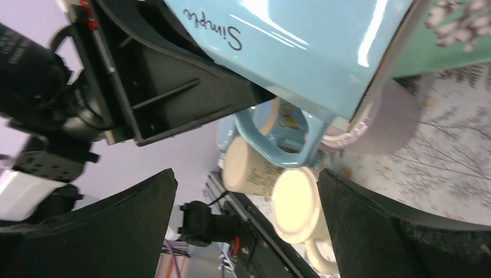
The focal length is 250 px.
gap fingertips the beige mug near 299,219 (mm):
186
